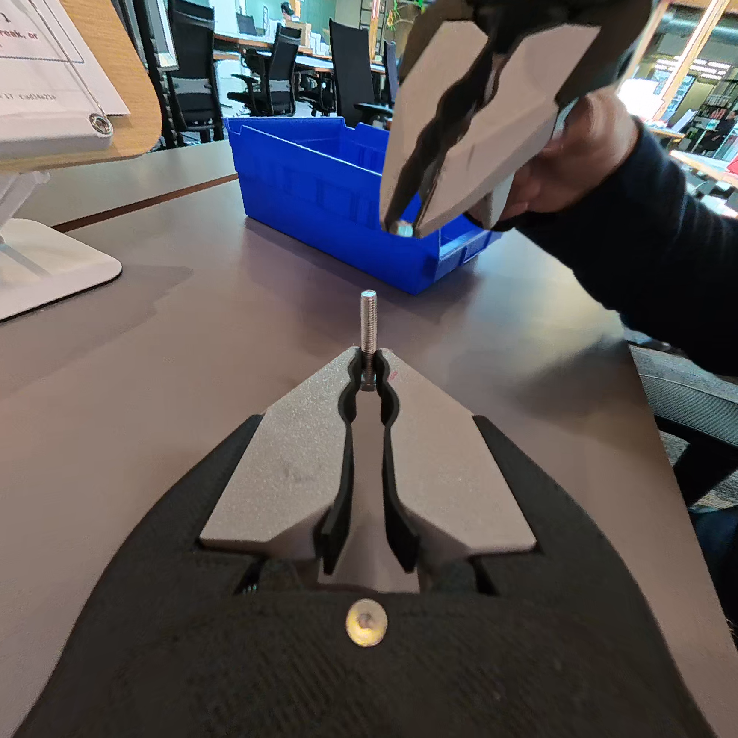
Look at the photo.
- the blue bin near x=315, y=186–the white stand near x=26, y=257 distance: 0.269 m.
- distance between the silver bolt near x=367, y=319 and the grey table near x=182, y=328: 0.210 m.
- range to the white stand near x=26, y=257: 0.311 m.
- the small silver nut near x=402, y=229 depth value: 0.132 m.
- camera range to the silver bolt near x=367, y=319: 0.128 m.
